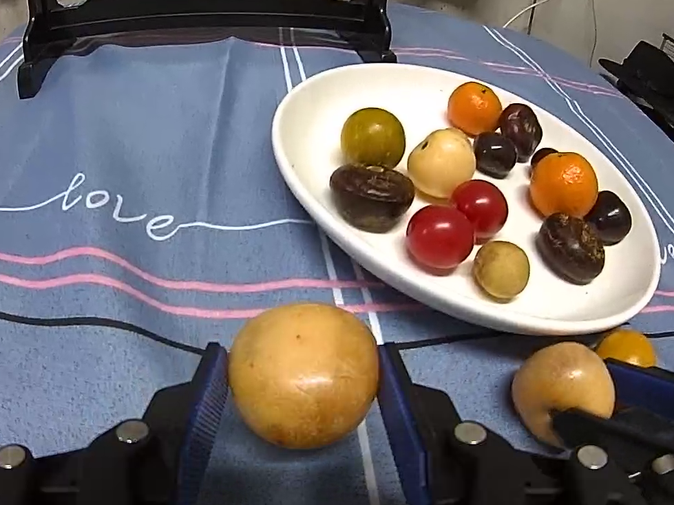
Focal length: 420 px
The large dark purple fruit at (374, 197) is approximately 3.8 centimeters in width.
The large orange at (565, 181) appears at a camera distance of 21.2 centimeters.
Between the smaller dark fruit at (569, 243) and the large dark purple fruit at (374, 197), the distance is 10.9 centimeters.
